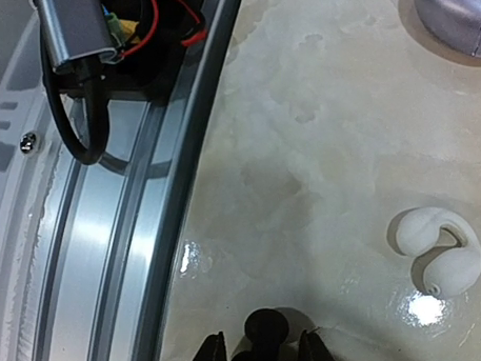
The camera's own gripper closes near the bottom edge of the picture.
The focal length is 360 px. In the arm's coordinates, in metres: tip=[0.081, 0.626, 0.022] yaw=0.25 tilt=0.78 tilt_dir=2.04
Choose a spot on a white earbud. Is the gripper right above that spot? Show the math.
White earbud: pixel (456, 271)
Where the gripper would land: (262, 349)
Error right in the picture: about 0.055 m
Error up in the picture: about 0.018 m
Picture right, in the arm's axes = (cos(yaw), sin(yaw)) = (cos(0.25), sin(0.25)) = (0.969, 0.247)
Picture up, in the arm's axes = (-sin(yaw), cos(yaw)) = (-0.247, 0.969)
Move = error right * picture right + error up * picture up = 0.055 * (0.969, 0.247) + 0.018 * (-0.247, 0.969) = (0.049, 0.031) m
New position = tip + move = (0.081, 0.626) + (0.049, 0.031) = (0.130, 0.657) m
Length of the move = sqrt(0.049^2 + 0.031^2) = 0.058 m
Lined up (within 0.02 m)? 0.058 >= 0.02, so no
